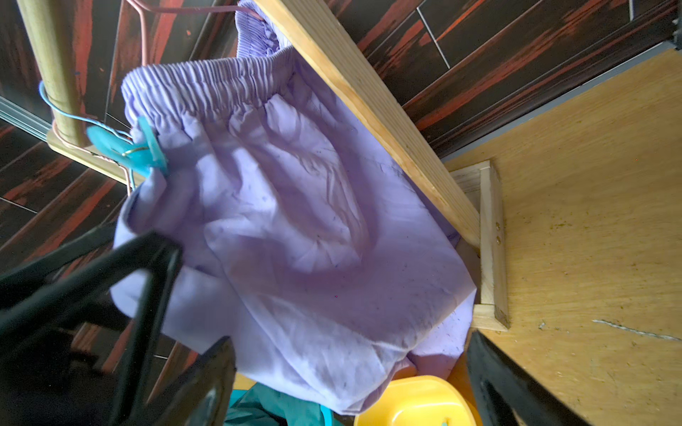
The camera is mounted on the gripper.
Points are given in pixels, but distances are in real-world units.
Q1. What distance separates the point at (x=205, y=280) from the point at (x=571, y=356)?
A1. around 36.3 cm

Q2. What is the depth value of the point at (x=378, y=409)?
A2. around 33.1 cm

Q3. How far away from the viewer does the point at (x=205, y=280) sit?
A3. around 13.5 cm

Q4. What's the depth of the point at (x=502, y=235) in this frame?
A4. around 35.5 cm

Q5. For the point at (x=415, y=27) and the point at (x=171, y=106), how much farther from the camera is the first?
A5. around 21.8 cm

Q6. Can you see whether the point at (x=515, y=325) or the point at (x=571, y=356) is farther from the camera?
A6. the point at (x=515, y=325)

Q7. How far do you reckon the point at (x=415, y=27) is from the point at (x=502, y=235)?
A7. around 33.0 cm

